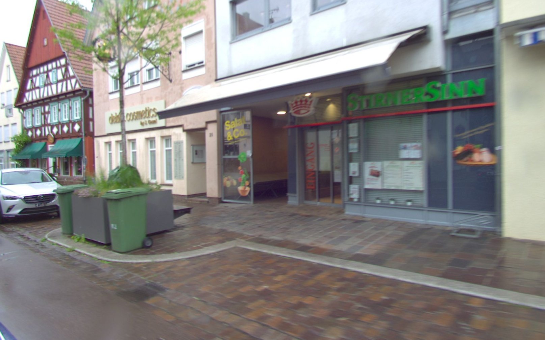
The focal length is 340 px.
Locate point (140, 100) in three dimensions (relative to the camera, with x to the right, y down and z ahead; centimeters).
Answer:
(-557, -286, 1403)

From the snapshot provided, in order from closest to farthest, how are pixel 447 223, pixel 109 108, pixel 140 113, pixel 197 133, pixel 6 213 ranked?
pixel 447 223
pixel 6 213
pixel 197 133
pixel 140 113
pixel 109 108

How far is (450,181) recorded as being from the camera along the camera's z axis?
6.63 m

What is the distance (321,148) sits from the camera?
31.5 feet

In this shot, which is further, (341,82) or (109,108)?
(109,108)

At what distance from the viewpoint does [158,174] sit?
13.3m

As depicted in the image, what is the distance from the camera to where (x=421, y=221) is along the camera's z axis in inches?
273

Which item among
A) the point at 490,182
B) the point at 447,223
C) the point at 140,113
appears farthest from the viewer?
the point at 140,113

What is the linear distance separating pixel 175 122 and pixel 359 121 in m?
7.33

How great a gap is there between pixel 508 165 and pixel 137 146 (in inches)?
512

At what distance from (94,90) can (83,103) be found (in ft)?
3.29

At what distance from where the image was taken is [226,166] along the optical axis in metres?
11.5

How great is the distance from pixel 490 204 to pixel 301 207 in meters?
4.38

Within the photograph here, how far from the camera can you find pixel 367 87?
778 centimetres

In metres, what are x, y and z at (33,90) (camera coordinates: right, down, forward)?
(-17.14, -5.55, 23.69)

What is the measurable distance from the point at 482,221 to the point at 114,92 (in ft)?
49.8

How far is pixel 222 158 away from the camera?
1129 centimetres

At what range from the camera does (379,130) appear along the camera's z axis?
772 cm

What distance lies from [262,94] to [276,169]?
8.06 meters

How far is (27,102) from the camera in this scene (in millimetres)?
24169

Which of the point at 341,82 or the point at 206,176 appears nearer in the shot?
the point at 341,82

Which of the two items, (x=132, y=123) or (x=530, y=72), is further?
(x=132, y=123)

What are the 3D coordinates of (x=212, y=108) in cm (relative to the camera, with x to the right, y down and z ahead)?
(-129, -129, 719)
